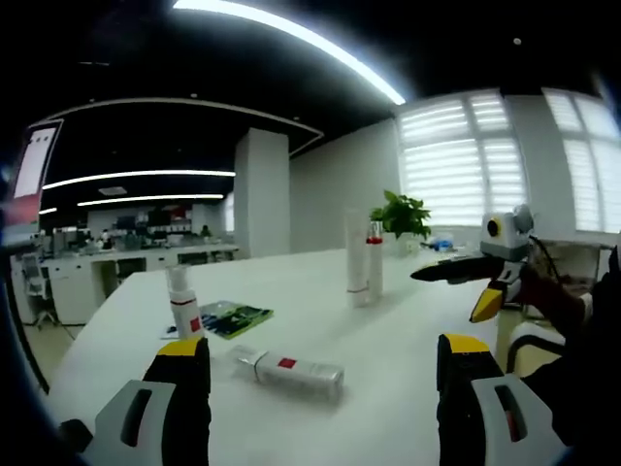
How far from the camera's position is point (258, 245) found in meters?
2.83

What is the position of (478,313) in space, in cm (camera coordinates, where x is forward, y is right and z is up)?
(16.4, 17.1, -7.3)

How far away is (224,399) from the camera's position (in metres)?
0.14

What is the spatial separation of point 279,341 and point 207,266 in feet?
2.66

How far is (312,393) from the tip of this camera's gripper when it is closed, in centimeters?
9.2

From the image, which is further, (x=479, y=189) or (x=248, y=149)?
(x=248, y=149)

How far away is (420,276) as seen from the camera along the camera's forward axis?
0.912ft

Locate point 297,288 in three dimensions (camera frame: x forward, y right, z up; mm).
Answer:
(528, -59, -112)

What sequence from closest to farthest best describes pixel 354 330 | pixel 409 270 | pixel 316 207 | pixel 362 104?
pixel 354 330 → pixel 409 270 → pixel 362 104 → pixel 316 207

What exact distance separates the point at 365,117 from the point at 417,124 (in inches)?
35.17

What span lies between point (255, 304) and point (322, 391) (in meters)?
0.30

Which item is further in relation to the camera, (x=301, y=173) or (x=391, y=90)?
(x=301, y=173)

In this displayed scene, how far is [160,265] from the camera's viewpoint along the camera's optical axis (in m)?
1.74

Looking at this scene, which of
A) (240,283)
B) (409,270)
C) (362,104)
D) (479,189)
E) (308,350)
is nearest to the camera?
(308,350)

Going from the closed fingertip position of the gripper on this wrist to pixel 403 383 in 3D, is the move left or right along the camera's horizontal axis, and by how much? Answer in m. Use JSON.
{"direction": "right", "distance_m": 0.085}

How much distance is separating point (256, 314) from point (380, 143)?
2.95m

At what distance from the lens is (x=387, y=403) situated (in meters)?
0.14

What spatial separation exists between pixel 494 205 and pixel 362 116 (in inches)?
91.83

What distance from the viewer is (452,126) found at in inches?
72.93

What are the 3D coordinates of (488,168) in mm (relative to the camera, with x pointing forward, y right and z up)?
(1633, 1926, 885)

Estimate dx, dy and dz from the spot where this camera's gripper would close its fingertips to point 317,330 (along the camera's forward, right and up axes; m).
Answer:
(0.173, -0.001, -0.080)

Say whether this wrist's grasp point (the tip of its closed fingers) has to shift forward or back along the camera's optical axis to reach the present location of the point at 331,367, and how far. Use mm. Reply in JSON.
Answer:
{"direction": "forward", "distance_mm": 39}

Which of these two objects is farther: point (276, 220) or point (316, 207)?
point (316, 207)

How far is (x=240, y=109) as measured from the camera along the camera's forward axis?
7.181 ft

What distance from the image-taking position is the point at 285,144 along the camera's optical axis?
3042 mm

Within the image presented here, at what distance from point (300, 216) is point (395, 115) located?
8.405ft

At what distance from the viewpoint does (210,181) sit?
498.8 cm
